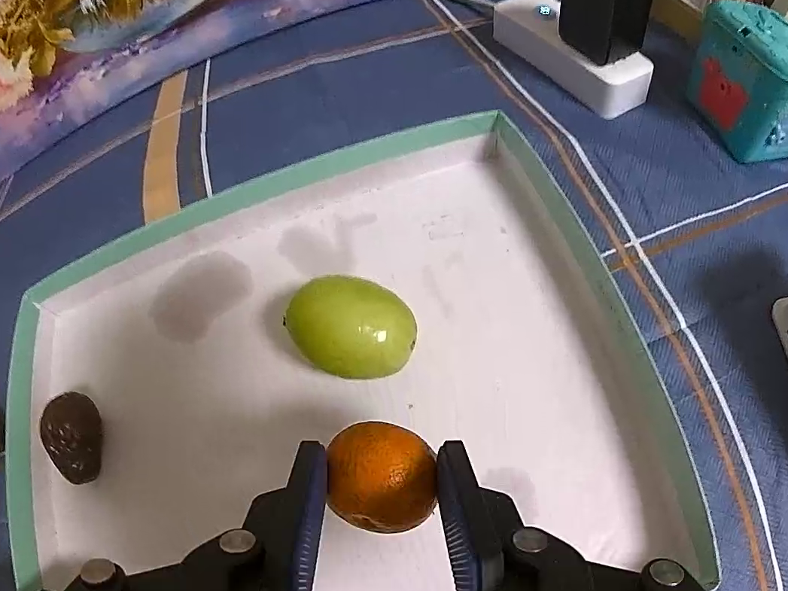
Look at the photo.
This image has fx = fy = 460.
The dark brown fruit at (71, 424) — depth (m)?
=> 0.174 m.
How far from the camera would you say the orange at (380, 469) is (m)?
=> 0.111 m.
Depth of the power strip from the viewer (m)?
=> 0.236 m.
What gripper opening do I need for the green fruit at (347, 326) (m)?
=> 0.048 m.
